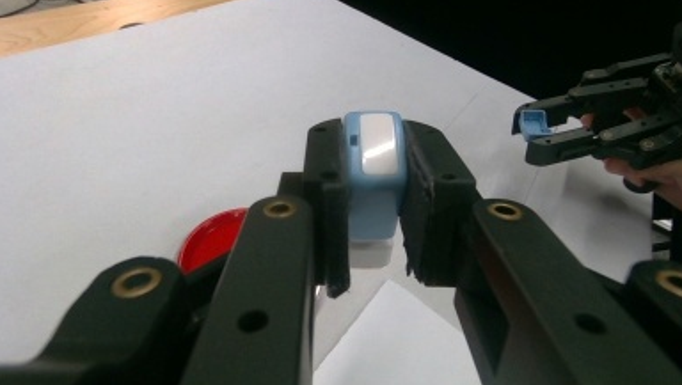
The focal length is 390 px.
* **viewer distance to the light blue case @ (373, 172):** 0.098 metres
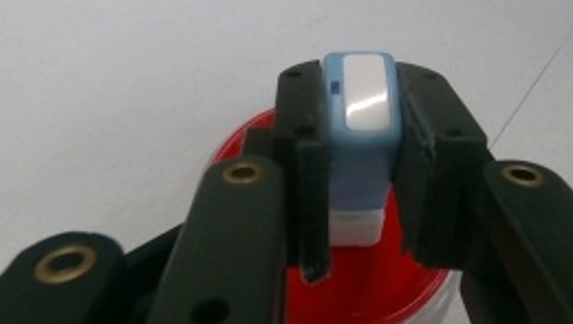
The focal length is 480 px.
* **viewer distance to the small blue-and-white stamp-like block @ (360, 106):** 0.098 metres
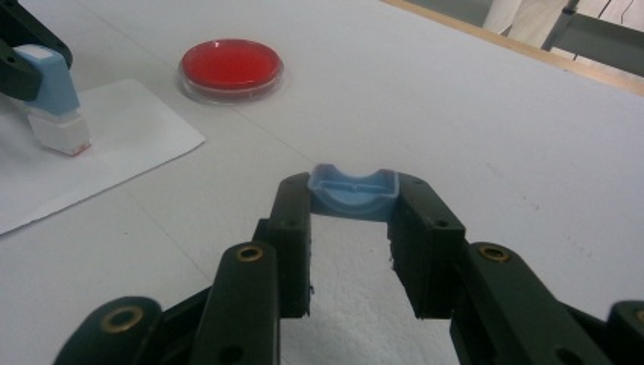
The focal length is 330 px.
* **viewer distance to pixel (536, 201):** 0.203 metres
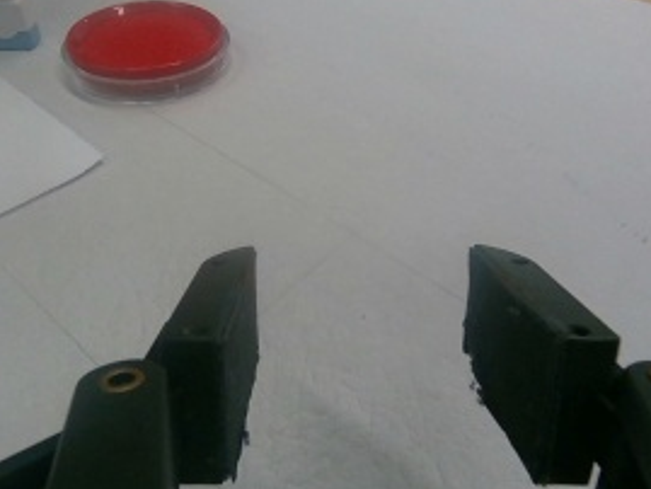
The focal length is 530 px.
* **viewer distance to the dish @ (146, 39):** 0.258 metres
